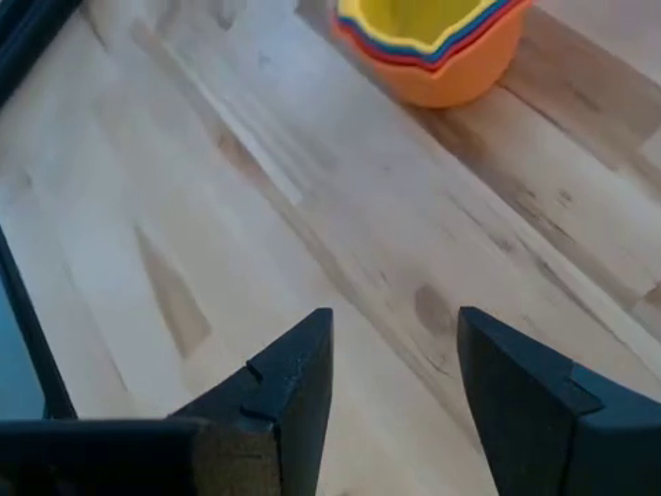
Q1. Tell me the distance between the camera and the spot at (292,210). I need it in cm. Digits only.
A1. 28.4

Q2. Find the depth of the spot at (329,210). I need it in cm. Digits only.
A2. 27.2

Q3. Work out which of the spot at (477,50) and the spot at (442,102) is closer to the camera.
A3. spot at (477,50)

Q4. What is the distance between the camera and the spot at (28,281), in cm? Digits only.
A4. 39.6

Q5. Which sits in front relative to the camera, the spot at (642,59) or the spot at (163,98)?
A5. spot at (642,59)

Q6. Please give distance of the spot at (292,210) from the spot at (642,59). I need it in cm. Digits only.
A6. 20.3

